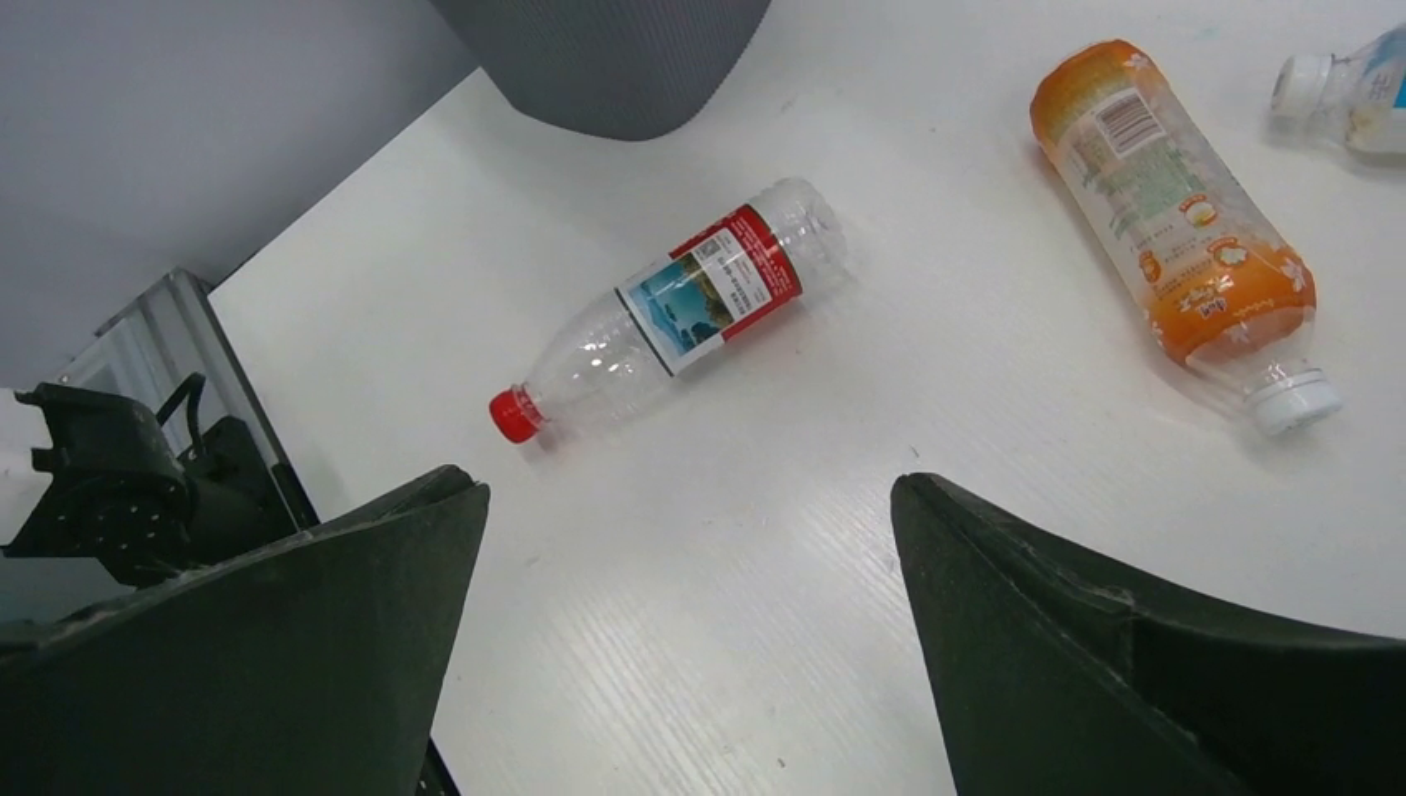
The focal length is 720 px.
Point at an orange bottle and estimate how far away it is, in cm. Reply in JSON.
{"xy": [1217, 281], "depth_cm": 31.5}
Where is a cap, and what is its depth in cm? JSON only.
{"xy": [1295, 402], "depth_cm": 30.2}
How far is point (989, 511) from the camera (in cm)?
11.6
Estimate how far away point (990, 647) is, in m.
0.101
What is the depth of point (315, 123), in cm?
61.9
